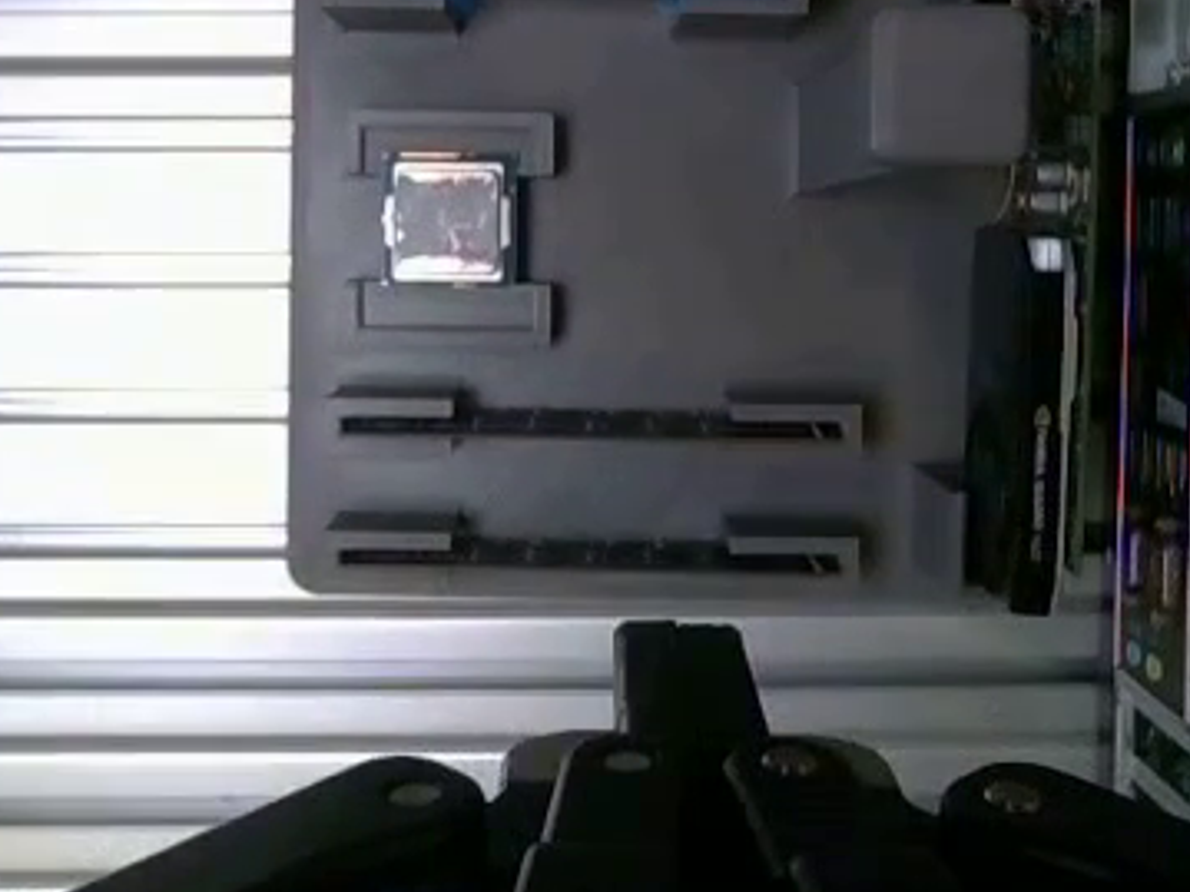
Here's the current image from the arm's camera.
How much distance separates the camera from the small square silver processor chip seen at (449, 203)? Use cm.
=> 35.8 centimetres
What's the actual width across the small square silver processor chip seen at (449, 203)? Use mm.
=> 34 millimetres
